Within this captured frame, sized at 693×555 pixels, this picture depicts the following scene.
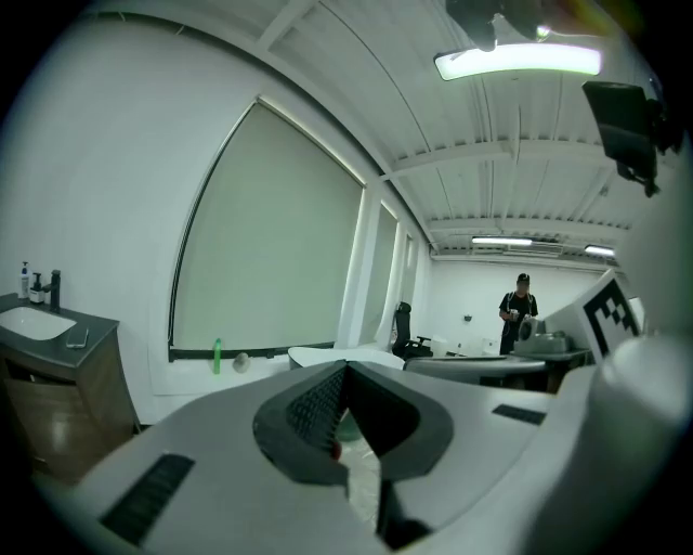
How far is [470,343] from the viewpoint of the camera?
347.7cm

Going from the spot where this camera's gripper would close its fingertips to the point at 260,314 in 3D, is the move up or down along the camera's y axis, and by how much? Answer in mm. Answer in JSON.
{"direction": "down", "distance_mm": 219}

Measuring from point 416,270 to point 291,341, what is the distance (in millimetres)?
2918

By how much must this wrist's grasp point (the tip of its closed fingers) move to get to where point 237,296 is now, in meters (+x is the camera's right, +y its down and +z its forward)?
(-0.787, 0.060, 0.963)

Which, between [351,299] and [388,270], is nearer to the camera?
[351,299]

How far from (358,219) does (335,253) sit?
61.7 cm

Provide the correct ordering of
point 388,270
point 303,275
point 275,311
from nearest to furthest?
point 275,311 < point 303,275 < point 388,270

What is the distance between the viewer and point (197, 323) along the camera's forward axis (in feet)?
2.84

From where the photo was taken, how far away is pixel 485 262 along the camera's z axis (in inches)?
138.71

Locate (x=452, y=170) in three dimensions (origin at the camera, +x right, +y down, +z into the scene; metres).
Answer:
(1.464, -1.498, 1.727)

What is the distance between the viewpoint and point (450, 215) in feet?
9.06

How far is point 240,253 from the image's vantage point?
3.492 feet

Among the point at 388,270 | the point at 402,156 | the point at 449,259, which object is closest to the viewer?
the point at 402,156

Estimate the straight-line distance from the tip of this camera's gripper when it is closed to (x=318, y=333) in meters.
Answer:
1.69

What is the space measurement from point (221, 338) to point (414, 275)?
342.7 centimetres

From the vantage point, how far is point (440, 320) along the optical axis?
13.471 feet

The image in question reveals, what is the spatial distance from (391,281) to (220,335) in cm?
248.5

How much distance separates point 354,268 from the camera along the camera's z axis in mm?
1944

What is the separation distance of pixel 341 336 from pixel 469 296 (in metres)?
3.83

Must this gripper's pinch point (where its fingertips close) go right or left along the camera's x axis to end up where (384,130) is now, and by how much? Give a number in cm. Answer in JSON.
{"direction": "right", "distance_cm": 45.8}

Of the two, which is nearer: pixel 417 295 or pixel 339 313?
pixel 339 313

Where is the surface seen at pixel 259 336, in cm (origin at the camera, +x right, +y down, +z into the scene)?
(-69.2, 45.5, 121.2)

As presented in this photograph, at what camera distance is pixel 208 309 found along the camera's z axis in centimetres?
92.1

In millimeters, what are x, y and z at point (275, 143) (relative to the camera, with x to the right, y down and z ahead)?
(-593, -1193, 1107)

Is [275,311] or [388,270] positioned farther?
[388,270]

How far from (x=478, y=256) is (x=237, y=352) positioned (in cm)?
489.0

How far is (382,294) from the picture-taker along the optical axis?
8.617 ft
